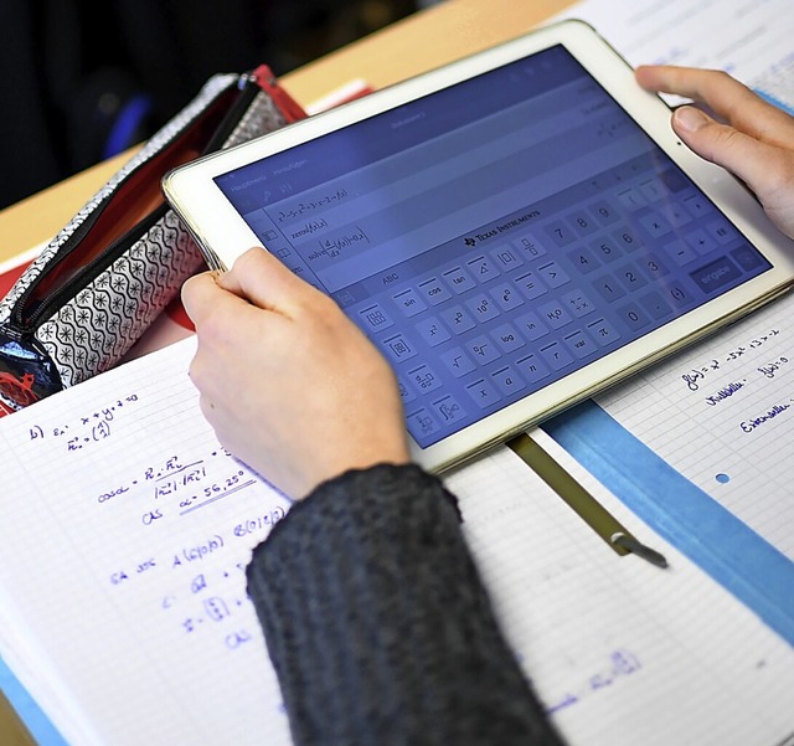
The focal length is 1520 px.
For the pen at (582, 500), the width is 0.9 cm.
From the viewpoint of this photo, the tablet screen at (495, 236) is 63.8 cm away.
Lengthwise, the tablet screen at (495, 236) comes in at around 21.9 cm.
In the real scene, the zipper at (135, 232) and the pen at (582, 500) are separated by 22.5 cm, point to point.
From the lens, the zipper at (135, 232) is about 65.8 cm away.
